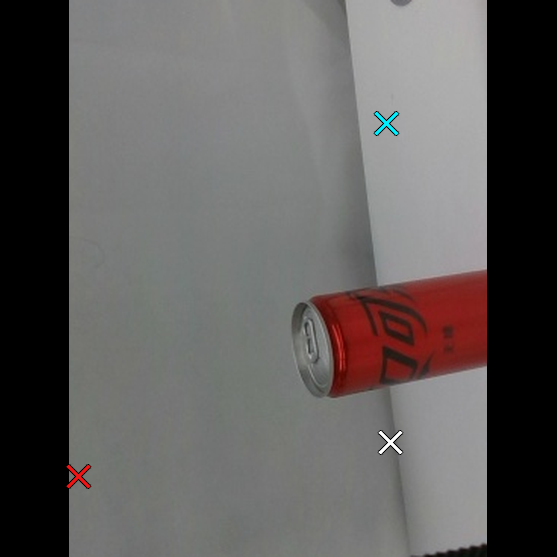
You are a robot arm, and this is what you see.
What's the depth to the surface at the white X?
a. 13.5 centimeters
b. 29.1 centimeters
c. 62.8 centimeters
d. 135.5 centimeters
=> c
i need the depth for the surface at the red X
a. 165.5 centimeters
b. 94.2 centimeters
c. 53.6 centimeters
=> c
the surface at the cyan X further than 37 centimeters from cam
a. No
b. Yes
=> b
